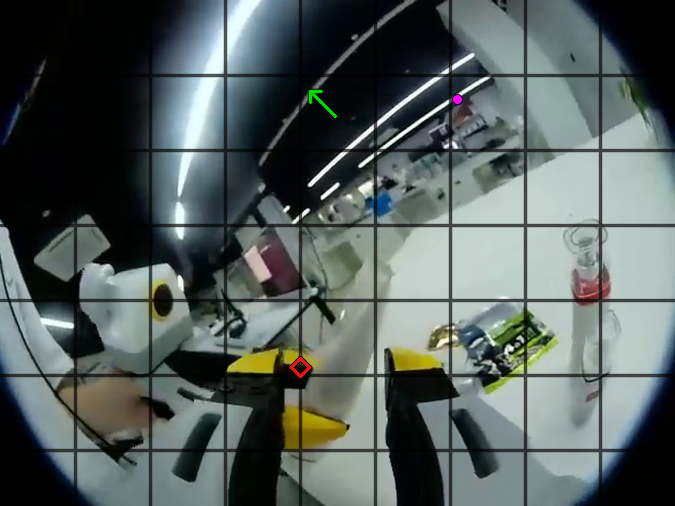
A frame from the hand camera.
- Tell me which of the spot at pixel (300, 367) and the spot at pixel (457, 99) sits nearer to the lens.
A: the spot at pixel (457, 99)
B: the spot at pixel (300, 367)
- B
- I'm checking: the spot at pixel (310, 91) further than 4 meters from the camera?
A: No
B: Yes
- A
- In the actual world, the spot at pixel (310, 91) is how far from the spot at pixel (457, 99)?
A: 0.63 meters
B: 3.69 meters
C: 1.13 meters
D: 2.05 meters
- B
